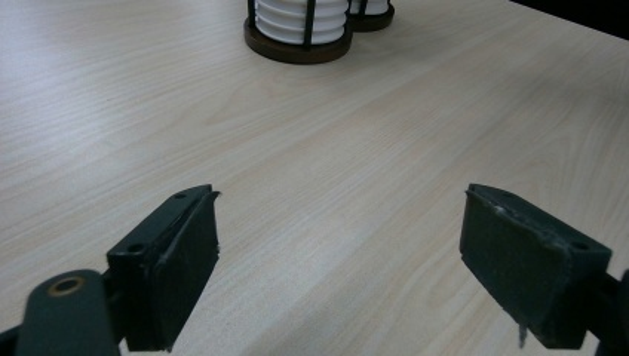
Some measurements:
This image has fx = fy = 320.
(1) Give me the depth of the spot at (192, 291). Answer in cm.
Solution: about 7.8 centimeters
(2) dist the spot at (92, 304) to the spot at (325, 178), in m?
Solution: about 0.151 meters
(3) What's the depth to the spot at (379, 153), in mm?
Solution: about 216 millimeters
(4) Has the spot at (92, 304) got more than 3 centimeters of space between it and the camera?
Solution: yes
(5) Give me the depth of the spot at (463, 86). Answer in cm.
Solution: about 28.7 centimeters
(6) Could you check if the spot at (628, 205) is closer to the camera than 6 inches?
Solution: no
